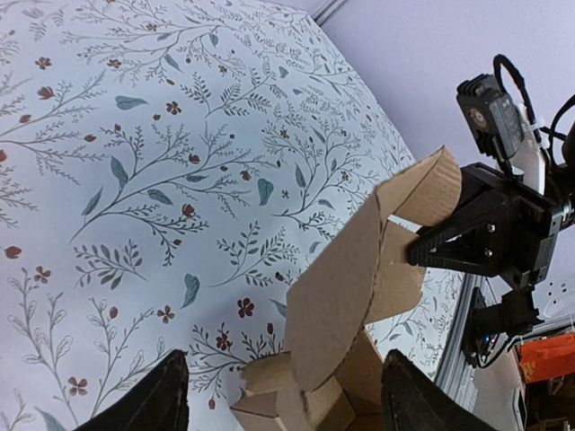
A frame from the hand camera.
What depth would a depth sensor at the camera report for the surface at 400,79 in mm? Leave out the unit.
637
If you stretched a string from the surface at 275,30 straight to the surface at 306,133, how long would it be in mm? Leave out the unit.
238
Order the surface at 306,133 and the surface at 141,33 by distance to the camera: which is closest?
surface at 141,33
Distance of the surface at 246,227 from the lens in mm? Leave out the unit.
279
What's the distance to the surface at 275,30 from the camera position in mm? Leave out the unit.
483
